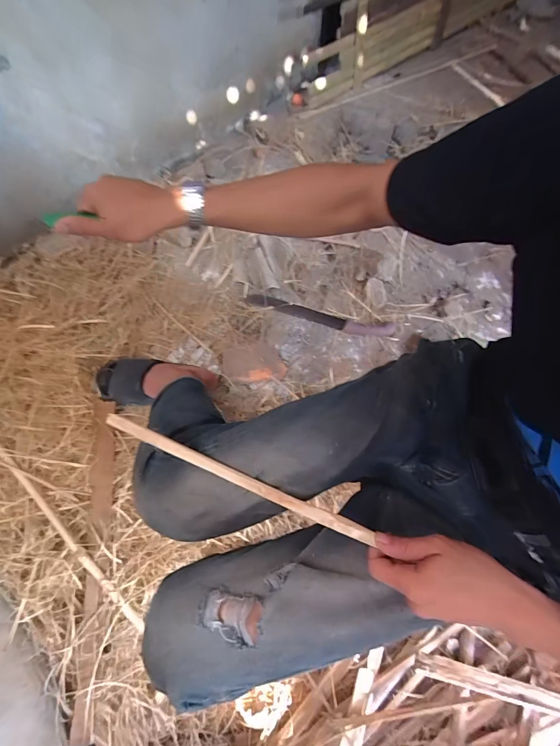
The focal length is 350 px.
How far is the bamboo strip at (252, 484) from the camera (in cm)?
37.6
